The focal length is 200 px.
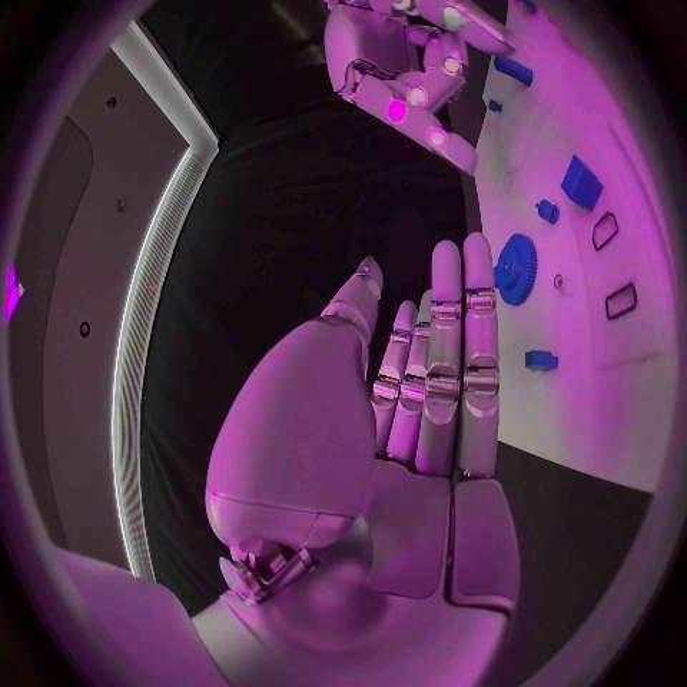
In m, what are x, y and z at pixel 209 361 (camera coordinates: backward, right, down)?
(-0.717, -0.594, 0.062)

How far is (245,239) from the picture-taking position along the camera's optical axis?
2.510 feet

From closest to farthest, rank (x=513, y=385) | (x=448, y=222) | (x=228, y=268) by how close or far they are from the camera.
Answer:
1. (x=513, y=385)
2. (x=448, y=222)
3. (x=228, y=268)

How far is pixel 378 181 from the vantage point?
26.21 inches

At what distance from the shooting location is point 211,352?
72.1 cm

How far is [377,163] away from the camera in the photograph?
68.1 centimetres

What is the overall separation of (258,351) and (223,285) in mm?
341

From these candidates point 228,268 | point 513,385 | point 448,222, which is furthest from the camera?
point 228,268

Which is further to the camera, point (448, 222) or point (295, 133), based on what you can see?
point (295, 133)

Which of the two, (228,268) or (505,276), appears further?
(228,268)

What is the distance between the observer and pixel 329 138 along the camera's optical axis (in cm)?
76.1

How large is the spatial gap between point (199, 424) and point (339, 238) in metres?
0.863

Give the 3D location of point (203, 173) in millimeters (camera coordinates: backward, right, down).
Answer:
(-1046, -1117, -1060)

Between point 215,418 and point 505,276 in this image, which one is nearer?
point 505,276

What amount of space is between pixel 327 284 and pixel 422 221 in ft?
1.255

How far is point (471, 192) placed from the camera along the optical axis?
0.913 ft

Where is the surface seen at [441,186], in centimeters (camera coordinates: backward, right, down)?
(-61.2, 36.6, -48.9)

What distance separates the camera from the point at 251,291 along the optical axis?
2.321 feet

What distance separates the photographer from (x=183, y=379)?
0.753 metres

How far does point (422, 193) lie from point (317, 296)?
1.666 feet

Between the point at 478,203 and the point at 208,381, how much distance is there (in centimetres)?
99.2

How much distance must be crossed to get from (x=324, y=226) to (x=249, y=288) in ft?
1.151

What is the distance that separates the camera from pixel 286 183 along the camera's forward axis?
765 millimetres
